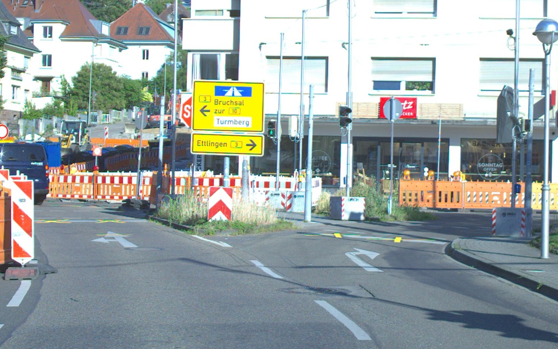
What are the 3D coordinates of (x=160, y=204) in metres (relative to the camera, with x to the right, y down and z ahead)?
(-3.63, 0.92, 38.22)

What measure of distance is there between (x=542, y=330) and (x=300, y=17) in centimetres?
3865

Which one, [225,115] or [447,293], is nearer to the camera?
[447,293]

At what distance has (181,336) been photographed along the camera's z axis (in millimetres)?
10939

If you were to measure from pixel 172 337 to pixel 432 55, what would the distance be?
38908 millimetres

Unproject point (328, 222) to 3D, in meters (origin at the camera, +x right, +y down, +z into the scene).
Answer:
(1.24, 1.18, 31.15)

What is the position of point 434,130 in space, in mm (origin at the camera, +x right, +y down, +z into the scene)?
(6038, -1692, 48673)

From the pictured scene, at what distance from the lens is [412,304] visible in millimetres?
13685

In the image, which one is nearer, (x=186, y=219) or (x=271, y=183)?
(x=186, y=219)

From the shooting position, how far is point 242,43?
5058 cm

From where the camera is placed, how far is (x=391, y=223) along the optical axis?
31388 millimetres

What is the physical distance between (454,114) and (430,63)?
2.74 meters

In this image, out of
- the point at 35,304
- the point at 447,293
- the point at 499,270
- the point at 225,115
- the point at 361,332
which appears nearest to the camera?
the point at 361,332

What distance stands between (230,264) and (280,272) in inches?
54.8

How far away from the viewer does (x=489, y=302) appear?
14229 millimetres

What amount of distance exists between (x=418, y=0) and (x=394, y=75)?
3.05 meters

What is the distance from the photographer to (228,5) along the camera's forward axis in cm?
5101

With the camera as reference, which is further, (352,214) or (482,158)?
(482,158)

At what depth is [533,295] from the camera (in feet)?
49.6

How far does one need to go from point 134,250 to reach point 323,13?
2965cm

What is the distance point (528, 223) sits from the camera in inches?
1042

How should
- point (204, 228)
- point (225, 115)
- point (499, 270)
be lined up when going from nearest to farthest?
point (499, 270) → point (204, 228) → point (225, 115)

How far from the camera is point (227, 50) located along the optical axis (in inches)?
2004
